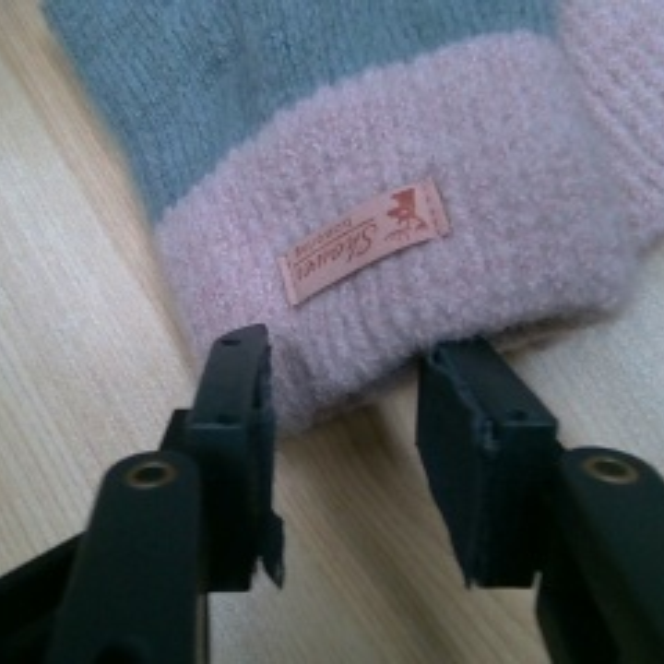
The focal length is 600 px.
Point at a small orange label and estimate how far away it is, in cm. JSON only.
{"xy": [366, 239], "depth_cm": 10.9}
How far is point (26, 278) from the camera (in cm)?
13.7
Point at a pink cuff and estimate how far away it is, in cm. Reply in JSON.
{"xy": [482, 195], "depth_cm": 10.5}
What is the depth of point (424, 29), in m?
0.118
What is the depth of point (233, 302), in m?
0.109
